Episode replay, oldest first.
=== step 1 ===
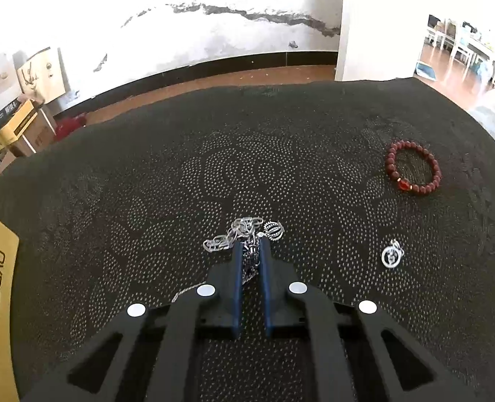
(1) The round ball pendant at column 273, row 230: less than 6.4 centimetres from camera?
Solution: No.
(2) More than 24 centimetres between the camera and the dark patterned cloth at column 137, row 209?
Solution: No.
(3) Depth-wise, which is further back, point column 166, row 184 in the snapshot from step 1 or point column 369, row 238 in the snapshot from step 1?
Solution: Point column 166, row 184 in the snapshot from step 1.
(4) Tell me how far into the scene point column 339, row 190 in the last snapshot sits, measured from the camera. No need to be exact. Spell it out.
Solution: Fifteen centimetres.
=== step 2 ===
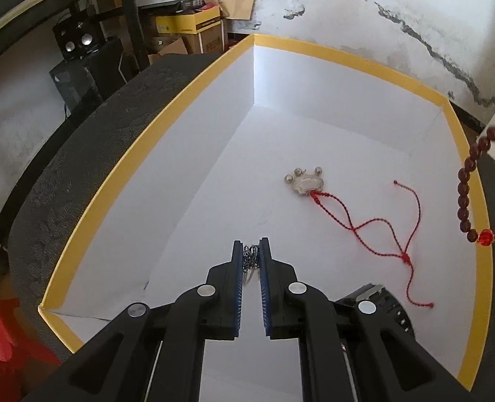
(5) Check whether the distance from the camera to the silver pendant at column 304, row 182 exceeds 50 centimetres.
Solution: No.
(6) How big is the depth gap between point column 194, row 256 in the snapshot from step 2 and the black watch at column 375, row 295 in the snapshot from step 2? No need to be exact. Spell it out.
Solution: Seven centimetres.
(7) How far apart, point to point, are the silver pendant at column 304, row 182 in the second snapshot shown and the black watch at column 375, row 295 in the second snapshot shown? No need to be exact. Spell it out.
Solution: Thirteen centimetres.
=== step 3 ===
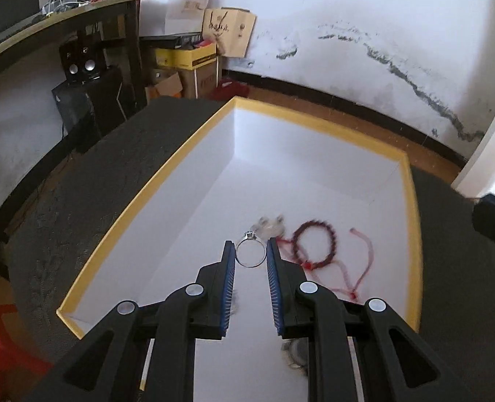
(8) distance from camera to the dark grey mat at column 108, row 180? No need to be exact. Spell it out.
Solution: Thirty-one centimetres.
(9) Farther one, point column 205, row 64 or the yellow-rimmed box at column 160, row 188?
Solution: Point column 205, row 64.
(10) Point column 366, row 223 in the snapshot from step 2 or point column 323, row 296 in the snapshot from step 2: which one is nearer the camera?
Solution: Point column 323, row 296 in the snapshot from step 2.
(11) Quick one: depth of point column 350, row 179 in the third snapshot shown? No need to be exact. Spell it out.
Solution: Thirty centimetres.
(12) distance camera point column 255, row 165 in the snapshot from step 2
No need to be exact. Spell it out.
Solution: Twenty-four centimetres.
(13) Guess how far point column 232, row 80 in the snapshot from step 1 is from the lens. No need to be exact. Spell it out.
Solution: One hundred nineteen centimetres.
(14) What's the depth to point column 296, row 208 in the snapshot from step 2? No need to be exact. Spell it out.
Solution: Twenty-one centimetres.
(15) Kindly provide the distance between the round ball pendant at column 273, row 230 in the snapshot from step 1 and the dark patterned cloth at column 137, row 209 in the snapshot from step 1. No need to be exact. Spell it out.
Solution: Ten centimetres.
